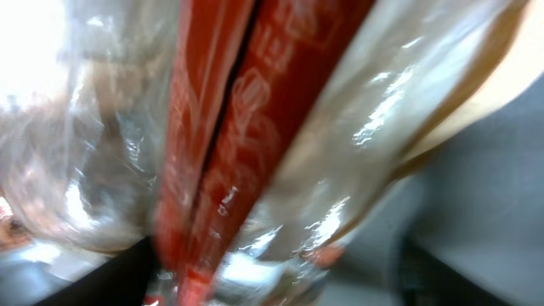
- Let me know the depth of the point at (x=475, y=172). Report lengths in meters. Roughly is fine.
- 0.08 meters
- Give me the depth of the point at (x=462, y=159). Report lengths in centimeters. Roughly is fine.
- 8 centimeters
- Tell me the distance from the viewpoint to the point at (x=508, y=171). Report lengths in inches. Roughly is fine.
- 3 inches
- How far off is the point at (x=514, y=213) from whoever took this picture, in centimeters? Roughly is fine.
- 8 centimeters
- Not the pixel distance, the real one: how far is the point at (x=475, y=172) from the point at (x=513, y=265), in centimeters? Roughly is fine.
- 4 centimeters
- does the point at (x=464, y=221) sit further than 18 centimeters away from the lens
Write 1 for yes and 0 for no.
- 0
